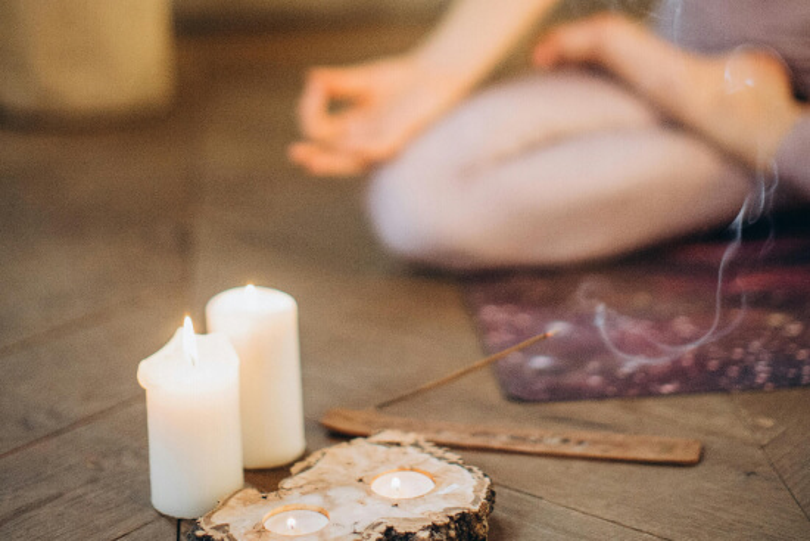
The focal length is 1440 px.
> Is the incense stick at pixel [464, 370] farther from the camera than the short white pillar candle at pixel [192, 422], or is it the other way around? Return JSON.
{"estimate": "incense stick"}
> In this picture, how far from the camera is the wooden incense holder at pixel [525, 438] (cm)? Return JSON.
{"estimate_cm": 88.6}
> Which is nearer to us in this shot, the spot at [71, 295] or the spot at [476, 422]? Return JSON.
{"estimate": "spot at [476, 422]"}
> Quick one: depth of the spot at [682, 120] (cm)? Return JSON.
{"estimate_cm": 113.4}
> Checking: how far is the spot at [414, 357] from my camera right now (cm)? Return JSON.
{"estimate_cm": 99.6}
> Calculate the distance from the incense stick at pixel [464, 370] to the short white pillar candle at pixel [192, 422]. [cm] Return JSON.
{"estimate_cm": 22.5}
